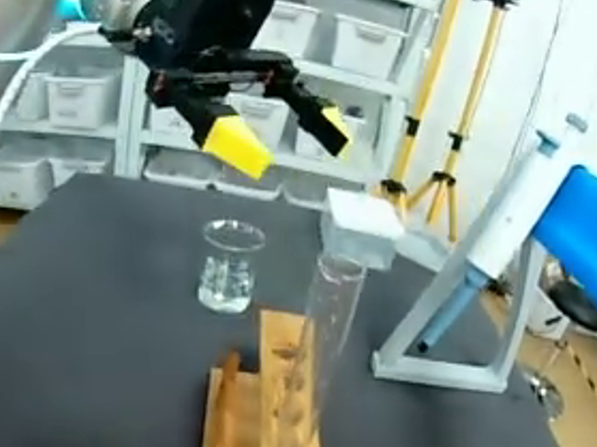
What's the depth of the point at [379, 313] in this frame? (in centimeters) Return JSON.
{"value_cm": 55.0}
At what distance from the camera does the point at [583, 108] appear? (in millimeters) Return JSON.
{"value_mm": 2347}
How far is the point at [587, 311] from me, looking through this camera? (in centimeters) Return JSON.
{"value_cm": 148.0}
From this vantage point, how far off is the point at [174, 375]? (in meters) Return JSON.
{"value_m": 0.376}
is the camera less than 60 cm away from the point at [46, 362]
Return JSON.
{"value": true}
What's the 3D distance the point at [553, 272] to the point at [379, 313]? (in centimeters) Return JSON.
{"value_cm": 199.2}
